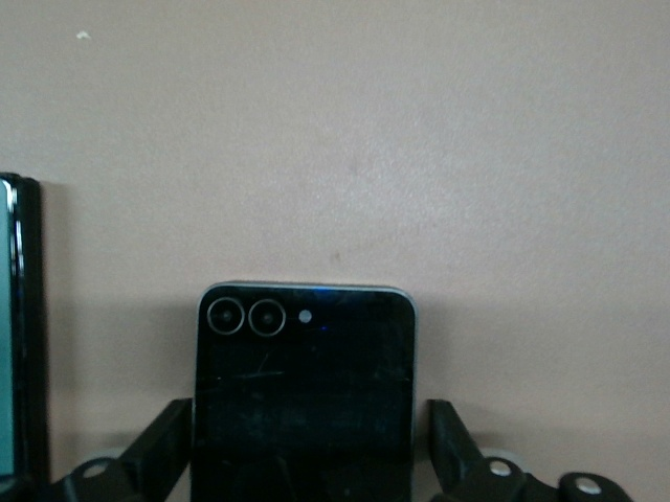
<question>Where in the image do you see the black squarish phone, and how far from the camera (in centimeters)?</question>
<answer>(305,388), 13.1 centimeters</answer>
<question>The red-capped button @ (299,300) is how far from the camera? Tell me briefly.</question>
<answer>No red-capped button in view, so I can't say.</answer>
